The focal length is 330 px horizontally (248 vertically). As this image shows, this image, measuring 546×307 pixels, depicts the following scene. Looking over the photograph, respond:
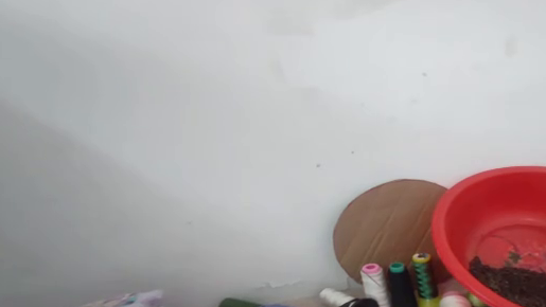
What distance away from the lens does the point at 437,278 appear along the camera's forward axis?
51.1 cm

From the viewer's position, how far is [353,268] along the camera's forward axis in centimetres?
55.3

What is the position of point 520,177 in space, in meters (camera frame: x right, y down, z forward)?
(0.404, 0.045, 0.466)

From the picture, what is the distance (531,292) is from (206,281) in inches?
22.54

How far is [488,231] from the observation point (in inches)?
20.44

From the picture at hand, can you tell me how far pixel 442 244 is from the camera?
1.396 ft

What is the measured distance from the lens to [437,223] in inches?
18.02

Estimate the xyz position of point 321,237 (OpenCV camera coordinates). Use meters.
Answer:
(0.088, 0.210, 0.605)

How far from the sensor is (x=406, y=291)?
482mm

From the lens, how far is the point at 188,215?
627 millimetres

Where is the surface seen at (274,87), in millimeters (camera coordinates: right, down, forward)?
(9, -139, 596)

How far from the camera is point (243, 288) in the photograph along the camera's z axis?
629 millimetres

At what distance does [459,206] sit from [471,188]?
0.044 m

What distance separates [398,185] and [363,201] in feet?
0.249

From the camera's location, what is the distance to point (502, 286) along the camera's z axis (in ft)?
1.393
